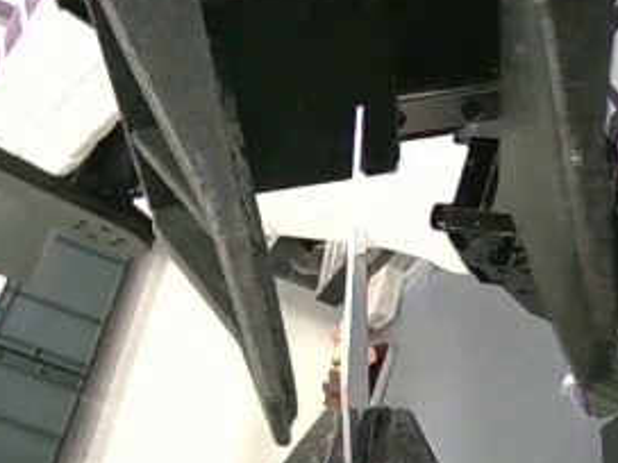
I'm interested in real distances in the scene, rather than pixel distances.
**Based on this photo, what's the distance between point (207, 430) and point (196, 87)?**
About 2121mm apart.

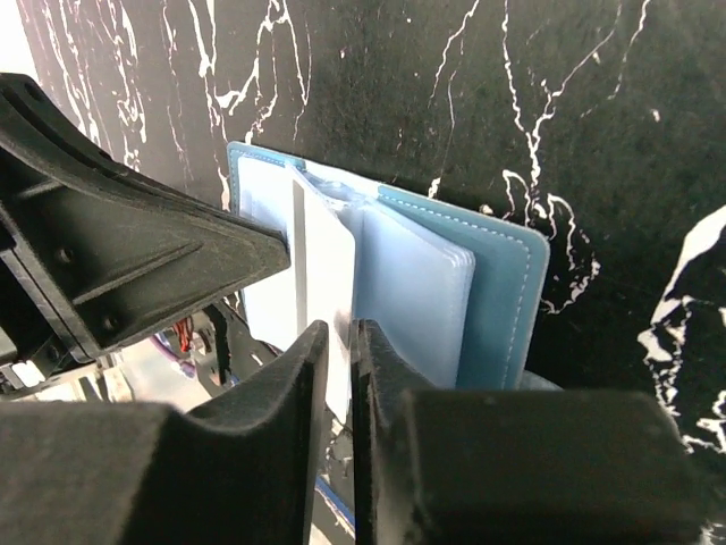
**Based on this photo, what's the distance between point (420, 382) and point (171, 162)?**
About 240mm apart.

